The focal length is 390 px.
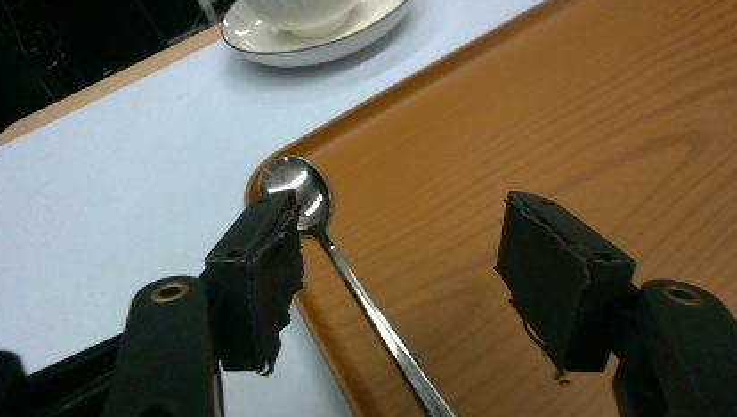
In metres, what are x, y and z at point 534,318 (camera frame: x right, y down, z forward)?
(0.039, 0.025, 0.090)

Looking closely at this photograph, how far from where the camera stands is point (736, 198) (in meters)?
0.17

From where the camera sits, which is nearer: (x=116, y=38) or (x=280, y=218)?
(x=280, y=218)

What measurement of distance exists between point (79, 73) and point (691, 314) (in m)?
2.03

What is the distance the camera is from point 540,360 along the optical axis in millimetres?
150

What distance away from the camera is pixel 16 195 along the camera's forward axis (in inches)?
12.07

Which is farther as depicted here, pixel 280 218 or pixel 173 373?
pixel 280 218

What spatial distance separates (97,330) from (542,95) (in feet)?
0.96

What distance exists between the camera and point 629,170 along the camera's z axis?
0.20 m

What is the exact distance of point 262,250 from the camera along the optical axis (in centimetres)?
7.8

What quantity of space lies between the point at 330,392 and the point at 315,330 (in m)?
0.03

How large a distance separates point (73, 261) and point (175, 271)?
8.2cm

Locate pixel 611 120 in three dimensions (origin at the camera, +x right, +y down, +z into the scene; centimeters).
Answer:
(13.7, -5.0, 21.7)

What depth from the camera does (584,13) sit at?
0.929ft

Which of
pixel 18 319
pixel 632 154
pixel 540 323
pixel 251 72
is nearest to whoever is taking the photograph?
pixel 540 323

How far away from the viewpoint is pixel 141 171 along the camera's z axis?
290 millimetres

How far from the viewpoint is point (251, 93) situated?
322mm

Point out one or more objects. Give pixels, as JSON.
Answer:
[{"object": "spoon", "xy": [301, 189]}]
